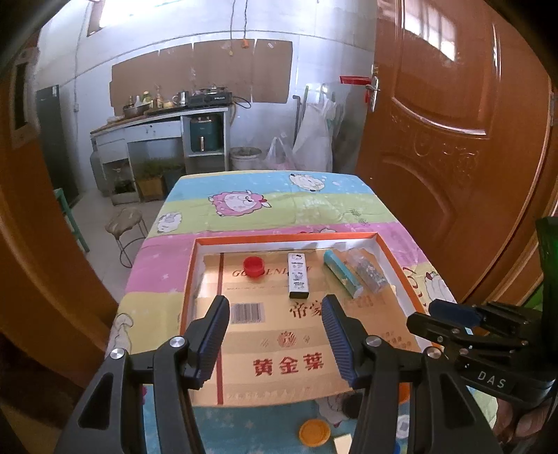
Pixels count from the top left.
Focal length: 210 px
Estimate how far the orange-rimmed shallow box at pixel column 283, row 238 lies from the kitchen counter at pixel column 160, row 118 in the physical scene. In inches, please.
58.9 inches

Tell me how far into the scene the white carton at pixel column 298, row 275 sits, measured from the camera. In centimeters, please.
28.6 centimeters

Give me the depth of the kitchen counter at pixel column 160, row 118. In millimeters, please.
1179 millimeters

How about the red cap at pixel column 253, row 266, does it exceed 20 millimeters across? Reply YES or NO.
YES

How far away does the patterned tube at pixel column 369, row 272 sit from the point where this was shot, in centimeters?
28.9 centimeters

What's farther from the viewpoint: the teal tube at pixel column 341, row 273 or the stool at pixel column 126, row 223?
The stool

